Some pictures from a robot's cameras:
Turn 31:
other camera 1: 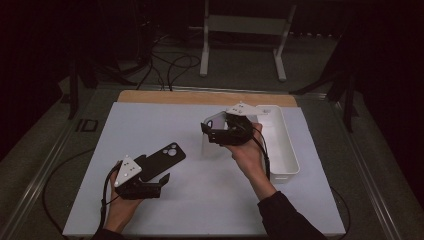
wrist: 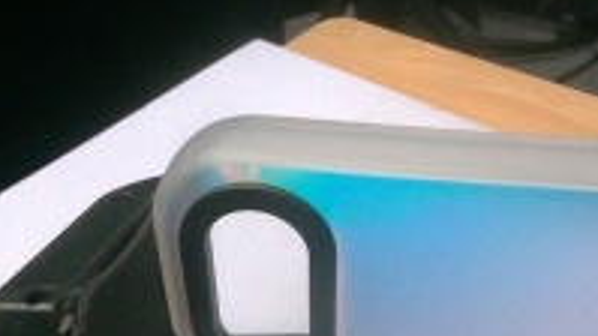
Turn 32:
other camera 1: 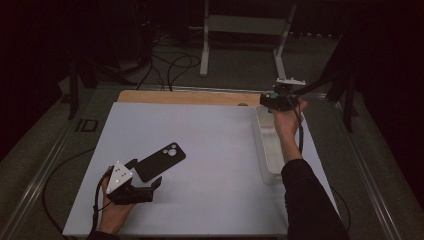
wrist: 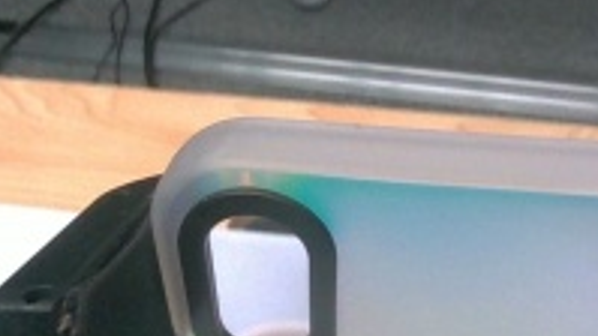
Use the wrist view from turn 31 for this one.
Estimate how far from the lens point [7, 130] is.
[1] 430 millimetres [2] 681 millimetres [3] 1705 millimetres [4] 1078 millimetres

4

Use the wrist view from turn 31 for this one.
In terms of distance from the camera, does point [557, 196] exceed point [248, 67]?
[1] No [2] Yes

1

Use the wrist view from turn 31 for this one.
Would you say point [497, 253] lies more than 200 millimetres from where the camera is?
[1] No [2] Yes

1

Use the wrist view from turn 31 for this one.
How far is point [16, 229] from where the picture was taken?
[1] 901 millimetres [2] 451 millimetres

2

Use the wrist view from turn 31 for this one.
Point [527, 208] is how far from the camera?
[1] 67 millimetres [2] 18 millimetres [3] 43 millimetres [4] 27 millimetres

1

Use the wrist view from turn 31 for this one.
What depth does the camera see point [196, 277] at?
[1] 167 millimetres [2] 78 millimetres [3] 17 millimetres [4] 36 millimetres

2

